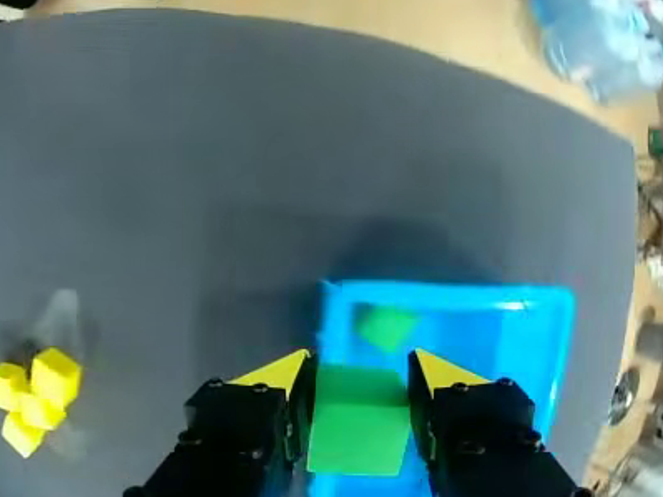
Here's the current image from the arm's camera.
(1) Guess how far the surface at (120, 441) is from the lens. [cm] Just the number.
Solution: 21.3
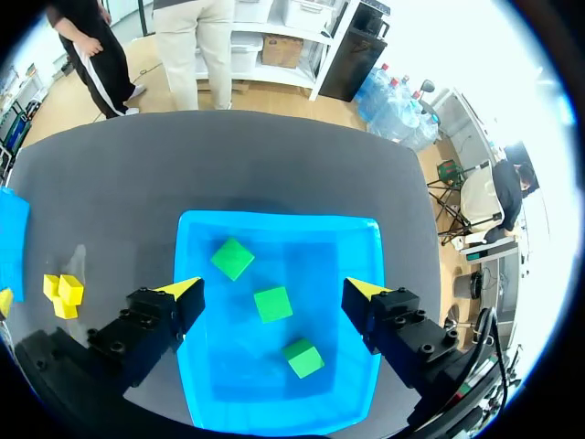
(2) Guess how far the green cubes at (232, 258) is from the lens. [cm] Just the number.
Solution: 16.9
